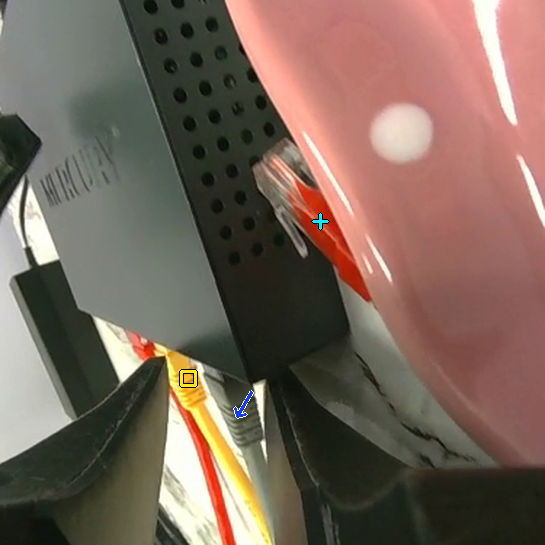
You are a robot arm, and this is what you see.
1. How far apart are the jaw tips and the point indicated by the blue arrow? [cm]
1.4 cm
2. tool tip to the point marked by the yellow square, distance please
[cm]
4.1 cm
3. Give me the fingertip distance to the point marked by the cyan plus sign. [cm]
6.7 cm
